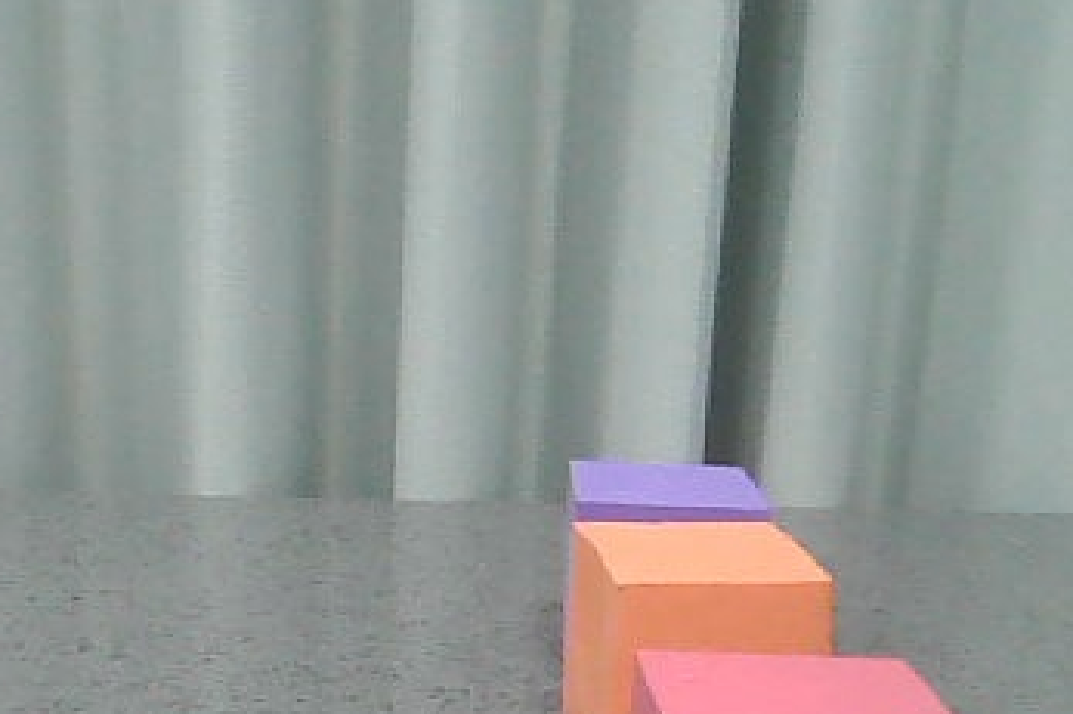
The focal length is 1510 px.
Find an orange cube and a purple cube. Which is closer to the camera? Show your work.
Orange cube: at (737, 588), depth ≈ 39.1 cm
Purple cube: at (604, 489), depth ≈ 49.3 cm
Comparison: 39.1 < 49.3
Answer: orange cube
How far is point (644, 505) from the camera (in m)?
0.48
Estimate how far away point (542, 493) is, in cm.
74.3
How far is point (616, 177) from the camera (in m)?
0.70
